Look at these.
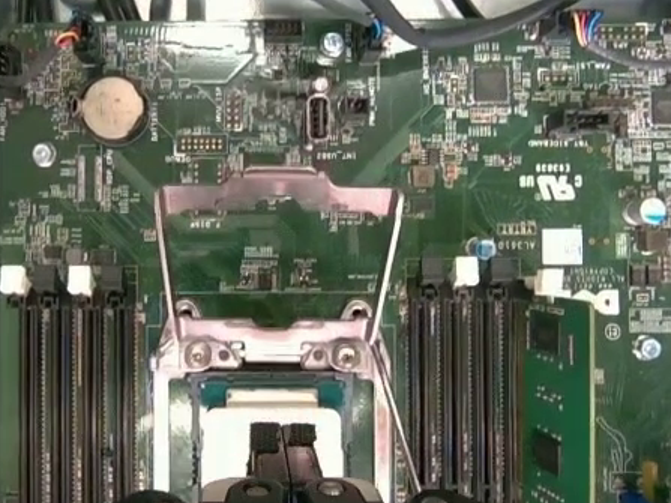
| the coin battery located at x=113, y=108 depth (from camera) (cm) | 18.9 |
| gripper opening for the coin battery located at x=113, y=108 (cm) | 2.4 |
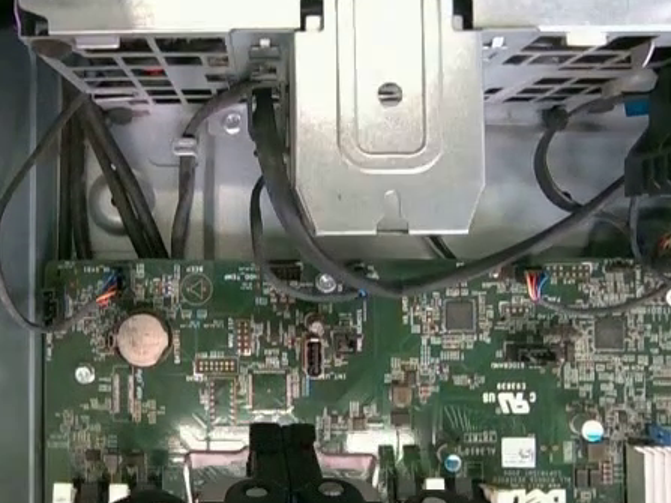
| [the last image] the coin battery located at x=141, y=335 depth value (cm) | 22.7 |
